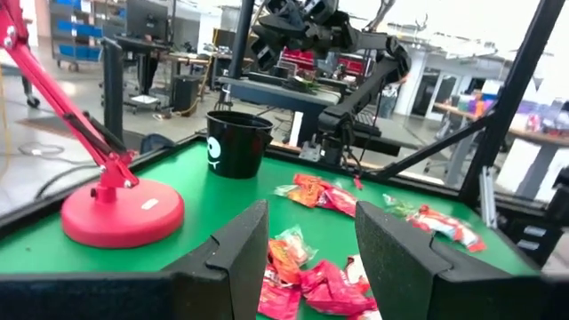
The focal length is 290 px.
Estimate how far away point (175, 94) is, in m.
4.45
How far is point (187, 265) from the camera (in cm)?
6.0
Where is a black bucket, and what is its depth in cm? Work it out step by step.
Location: (240, 139)
Opposite edges: (208, 144), (268, 144)
Span in the image = 268 − 208 = 60 px
True span ≈ 12.1 cm
Distance from the camera = focal length × true span / span in the image = 290 × 12.1 / 60 = 58.5 cm
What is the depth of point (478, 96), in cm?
287.6
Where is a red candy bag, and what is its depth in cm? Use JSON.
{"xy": [279, 301], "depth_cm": 30.4}
